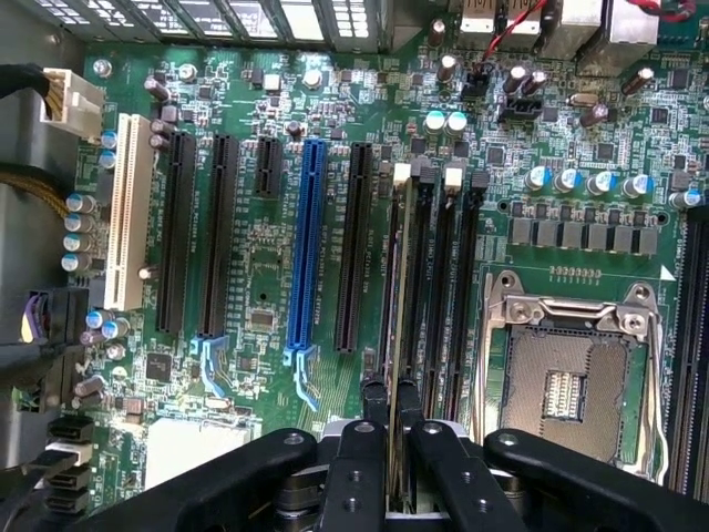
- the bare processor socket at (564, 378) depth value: 187 millimeters
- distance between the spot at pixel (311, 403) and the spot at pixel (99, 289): 114 millimeters
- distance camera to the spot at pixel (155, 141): 193 millimeters
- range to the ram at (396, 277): 193 millimeters
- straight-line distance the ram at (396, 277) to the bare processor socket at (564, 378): 85 millimeters
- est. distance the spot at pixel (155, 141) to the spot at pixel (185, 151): 13 millimeters
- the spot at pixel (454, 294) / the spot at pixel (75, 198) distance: 177 millimeters
